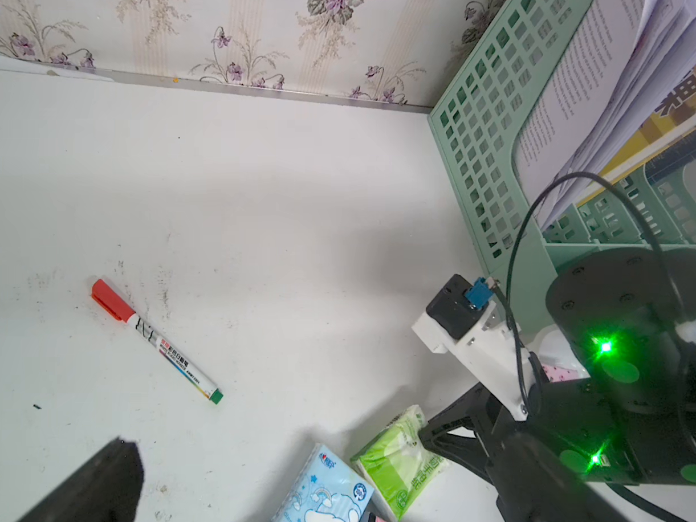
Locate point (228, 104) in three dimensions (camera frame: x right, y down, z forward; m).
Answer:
(-0.152, -0.187, 0.468)

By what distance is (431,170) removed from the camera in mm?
545

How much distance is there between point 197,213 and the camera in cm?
38.8

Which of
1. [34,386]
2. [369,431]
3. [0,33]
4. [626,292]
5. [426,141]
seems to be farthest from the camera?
[426,141]

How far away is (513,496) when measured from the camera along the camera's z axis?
0.316ft

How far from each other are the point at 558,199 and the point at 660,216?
24.4 centimetres

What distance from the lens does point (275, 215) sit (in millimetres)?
421

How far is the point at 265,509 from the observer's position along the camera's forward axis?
306 millimetres

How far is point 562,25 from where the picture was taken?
0.391 metres

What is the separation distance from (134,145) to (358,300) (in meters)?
0.289

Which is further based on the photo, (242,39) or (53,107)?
(242,39)

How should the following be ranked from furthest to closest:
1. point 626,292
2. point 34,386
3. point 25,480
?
point 34,386 → point 25,480 → point 626,292

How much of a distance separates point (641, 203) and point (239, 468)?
0.589 meters

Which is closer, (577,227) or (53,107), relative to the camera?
(53,107)

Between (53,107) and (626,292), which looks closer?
(626,292)

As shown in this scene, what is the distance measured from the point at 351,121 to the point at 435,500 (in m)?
0.426

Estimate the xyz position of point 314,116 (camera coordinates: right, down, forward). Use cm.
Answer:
(-4.7, -18.5, 51.1)

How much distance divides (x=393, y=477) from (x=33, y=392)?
0.288 metres

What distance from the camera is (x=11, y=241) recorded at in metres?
0.316

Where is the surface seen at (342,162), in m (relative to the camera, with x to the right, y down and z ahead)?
(-0.008, -0.120, 0.492)

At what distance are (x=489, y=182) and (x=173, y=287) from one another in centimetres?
37.8

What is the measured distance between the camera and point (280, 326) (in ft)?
1.215

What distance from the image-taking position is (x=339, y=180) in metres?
0.476
